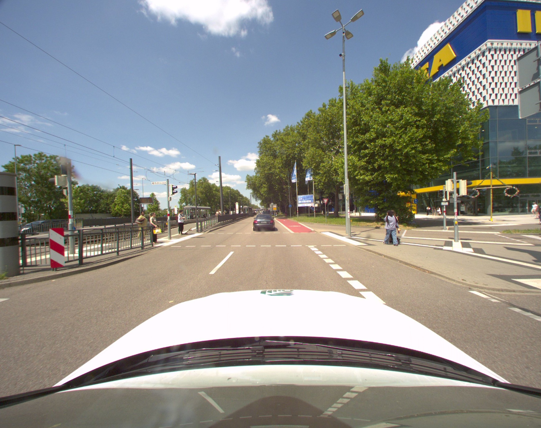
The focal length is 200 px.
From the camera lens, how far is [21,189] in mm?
44541

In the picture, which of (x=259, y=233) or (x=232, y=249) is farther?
(x=259, y=233)

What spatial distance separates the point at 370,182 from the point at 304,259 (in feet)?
60.5

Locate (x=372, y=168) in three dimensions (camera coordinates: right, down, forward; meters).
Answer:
(10.51, -4.72, 21.79)

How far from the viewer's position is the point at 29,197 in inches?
1677

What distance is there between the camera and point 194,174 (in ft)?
52.3

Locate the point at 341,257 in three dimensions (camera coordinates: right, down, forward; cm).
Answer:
(225, 147, 680)

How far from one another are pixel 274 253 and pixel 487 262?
6483 mm

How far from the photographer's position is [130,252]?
783cm

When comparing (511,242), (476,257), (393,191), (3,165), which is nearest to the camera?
(476,257)

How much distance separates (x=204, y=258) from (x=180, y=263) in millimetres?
916

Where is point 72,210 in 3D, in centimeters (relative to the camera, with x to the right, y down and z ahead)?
(-786, -7, 789)

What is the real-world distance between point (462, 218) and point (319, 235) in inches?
1037

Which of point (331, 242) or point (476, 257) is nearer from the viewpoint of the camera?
point (476, 257)

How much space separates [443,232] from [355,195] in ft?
32.9

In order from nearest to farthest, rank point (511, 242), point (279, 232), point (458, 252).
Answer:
point (458, 252) → point (511, 242) → point (279, 232)

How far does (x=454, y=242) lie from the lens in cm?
975

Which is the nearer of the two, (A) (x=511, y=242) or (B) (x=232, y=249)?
(B) (x=232, y=249)

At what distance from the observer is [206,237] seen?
41.9 feet

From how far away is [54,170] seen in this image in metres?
49.8

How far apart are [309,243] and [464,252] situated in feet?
19.5

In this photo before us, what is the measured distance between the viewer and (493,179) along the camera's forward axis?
75.0ft

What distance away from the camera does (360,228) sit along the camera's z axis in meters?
18.7
